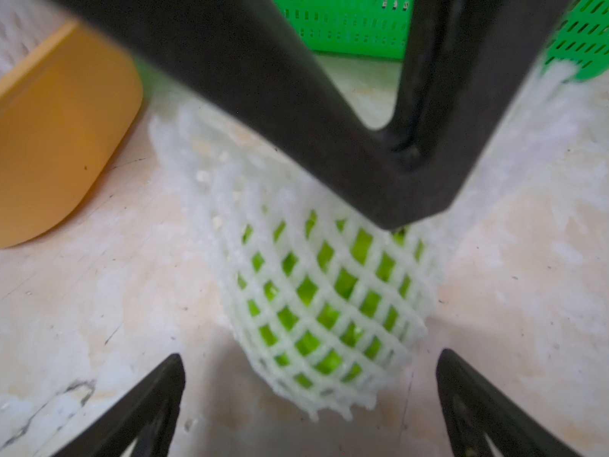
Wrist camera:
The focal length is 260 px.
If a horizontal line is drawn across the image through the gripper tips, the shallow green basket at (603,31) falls above it.
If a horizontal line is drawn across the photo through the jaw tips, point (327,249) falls above it.
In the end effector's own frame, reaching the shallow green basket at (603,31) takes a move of 20.6 cm right, 12.1 cm up and 15.5 cm forward.
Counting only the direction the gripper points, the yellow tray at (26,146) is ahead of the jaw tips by 4.5 cm.
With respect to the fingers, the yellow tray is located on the left.
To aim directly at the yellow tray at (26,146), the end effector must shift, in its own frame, up.
